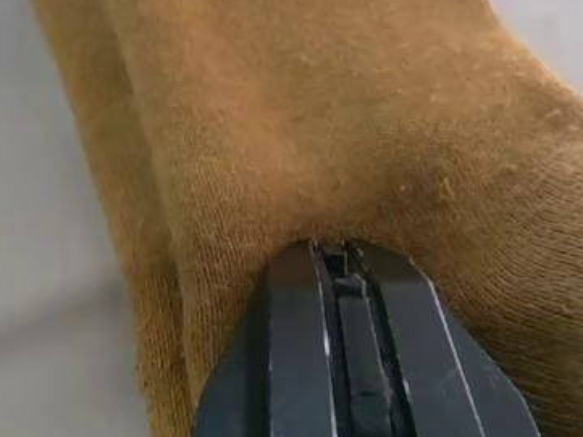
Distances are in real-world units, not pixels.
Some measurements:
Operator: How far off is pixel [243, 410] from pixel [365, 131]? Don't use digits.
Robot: Fifty-six millimetres.
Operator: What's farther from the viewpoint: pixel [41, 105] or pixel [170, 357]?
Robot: Pixel [41, 105].
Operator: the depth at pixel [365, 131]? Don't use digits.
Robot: One hundred four millimetres.
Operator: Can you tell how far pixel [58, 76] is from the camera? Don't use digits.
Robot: One hundred seventeen millimetres.
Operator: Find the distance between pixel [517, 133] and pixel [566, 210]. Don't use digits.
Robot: Seventeen millimetres.
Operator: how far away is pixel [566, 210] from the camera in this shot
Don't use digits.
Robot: Ninety-three millimetres.
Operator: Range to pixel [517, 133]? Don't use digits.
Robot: One hundred four millimetres.
